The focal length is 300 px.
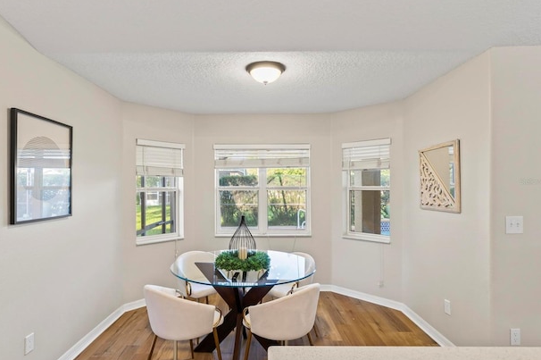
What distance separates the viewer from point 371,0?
1.69 metres

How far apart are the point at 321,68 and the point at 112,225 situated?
2.71 metres

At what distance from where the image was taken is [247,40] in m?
2.10

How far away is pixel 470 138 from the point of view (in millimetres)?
2486

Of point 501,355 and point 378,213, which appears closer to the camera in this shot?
point 501,355

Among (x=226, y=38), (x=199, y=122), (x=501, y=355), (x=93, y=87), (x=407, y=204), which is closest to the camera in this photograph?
(x=501, y=355)

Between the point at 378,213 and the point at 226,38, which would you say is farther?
the point at 378,213

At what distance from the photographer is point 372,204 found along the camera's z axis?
12.8 feet

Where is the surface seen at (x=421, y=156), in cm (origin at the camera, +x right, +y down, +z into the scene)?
(156, -24, 312)

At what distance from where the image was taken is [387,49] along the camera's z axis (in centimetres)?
223

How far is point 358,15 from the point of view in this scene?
1.83m

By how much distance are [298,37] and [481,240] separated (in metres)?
2.07

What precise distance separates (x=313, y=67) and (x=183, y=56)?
109 cm

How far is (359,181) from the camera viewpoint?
4017 mm

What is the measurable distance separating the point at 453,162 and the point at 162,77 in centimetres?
275

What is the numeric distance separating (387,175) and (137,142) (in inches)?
122

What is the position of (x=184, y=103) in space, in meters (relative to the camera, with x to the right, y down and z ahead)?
(-1.04, -0.93, 3.62)

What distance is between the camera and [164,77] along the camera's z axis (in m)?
2.79

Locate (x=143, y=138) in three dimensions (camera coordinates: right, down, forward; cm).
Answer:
(-156, -50, 366)

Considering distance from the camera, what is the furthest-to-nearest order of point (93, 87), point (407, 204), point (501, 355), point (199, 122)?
point (199, 122), point (407, 204), point (93, 87), point (501, 355)

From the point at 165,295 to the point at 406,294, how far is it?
274 cm

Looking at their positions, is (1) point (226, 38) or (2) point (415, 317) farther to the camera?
(2) point (415, 317)

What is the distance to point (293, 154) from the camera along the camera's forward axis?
14.0 feet
